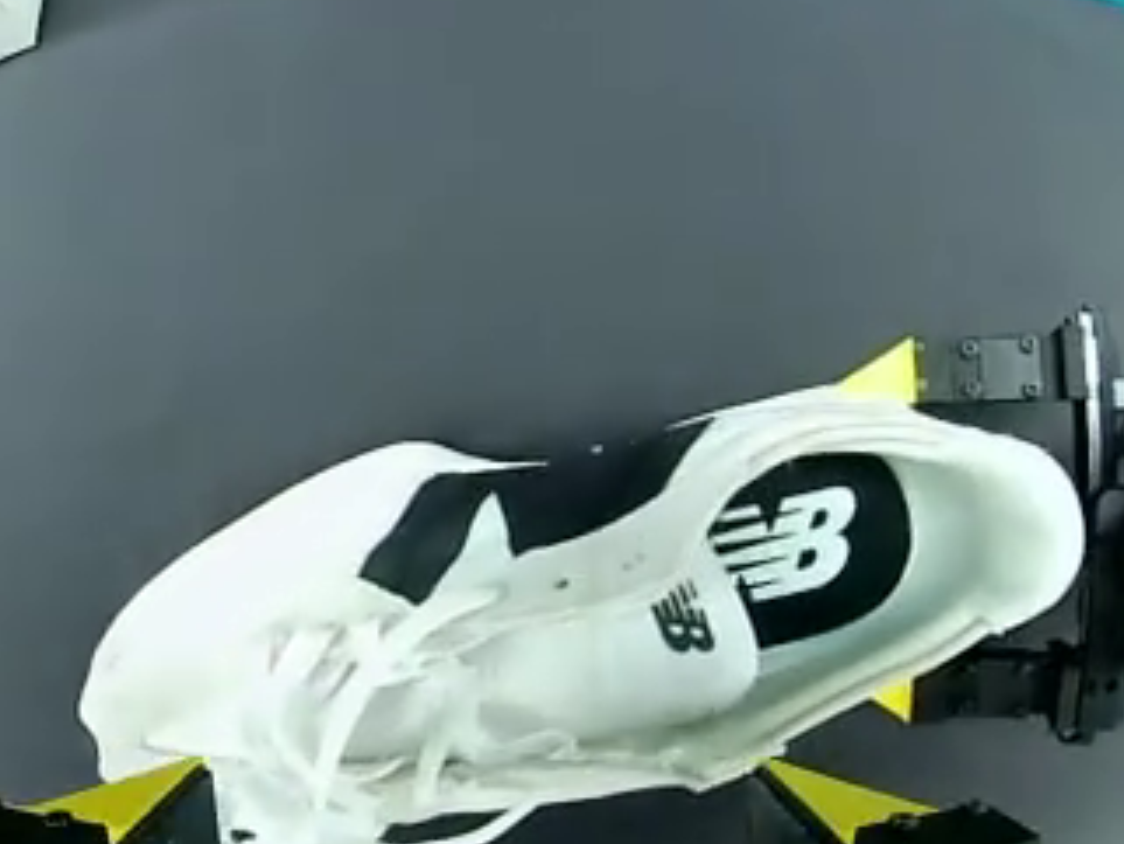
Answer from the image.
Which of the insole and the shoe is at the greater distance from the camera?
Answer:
the insole
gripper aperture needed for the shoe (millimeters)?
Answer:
86 mm
